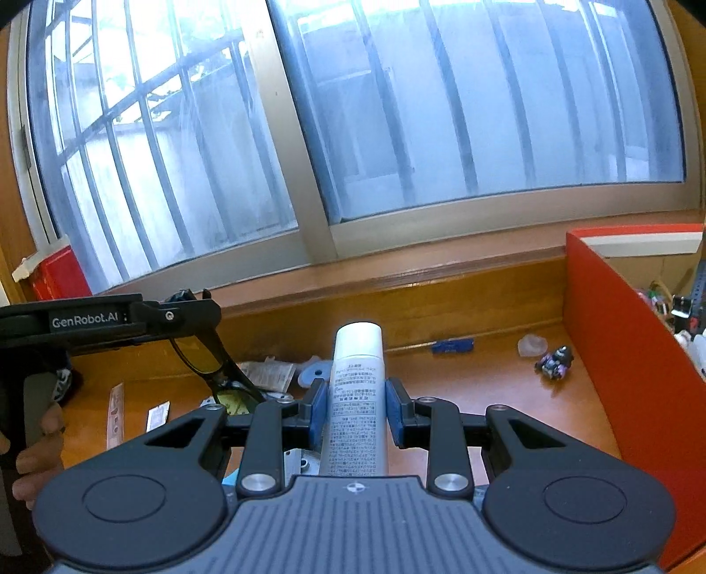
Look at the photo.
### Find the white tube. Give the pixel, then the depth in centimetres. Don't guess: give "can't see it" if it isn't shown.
[356, 398], 12.4 cm

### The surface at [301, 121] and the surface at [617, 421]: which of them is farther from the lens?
the surface at [301, 121]

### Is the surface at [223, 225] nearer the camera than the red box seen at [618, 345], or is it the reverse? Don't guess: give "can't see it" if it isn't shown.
the red box seen at [618, 345]

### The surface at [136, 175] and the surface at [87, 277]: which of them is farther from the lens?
the surface at [87, 277]

